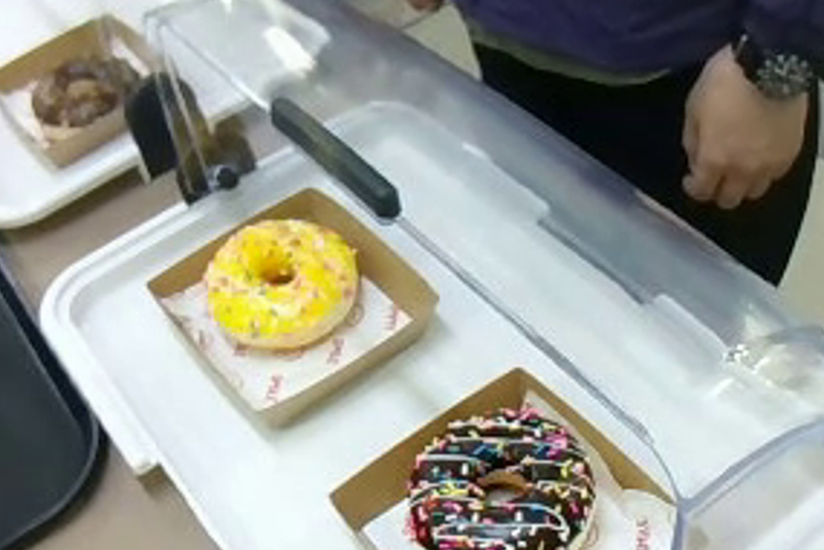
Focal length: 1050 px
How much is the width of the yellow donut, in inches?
4 inches
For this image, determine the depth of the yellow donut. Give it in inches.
25 inches
